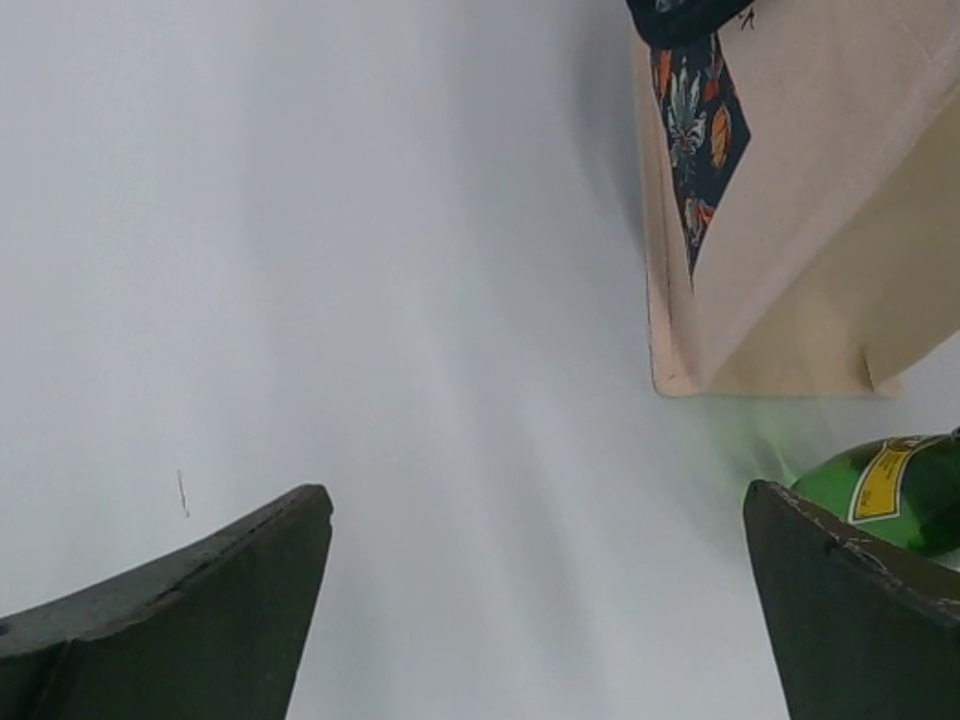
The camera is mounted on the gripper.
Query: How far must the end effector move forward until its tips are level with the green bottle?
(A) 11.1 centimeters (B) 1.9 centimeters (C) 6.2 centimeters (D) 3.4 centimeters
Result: (C) 6.2 centimeters
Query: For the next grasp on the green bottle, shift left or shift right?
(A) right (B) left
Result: (A) right
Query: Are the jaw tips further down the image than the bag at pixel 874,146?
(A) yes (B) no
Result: (A) yes
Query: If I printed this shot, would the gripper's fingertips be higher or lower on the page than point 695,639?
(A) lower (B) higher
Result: (B) higher
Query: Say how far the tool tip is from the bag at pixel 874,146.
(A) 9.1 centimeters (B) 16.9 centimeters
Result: (B) 16.9 centimeters
